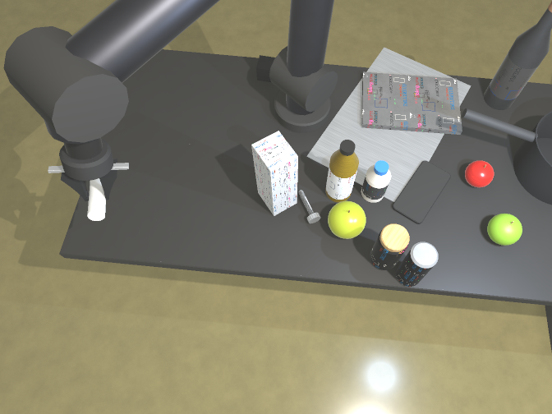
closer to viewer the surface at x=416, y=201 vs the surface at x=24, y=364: the surface at x=416, y=201
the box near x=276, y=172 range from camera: 84.8 cm
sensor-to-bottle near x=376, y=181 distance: 94.5 cm
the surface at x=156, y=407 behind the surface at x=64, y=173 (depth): 66.7 cm
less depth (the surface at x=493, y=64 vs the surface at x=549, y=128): the surface at x=549, y=128
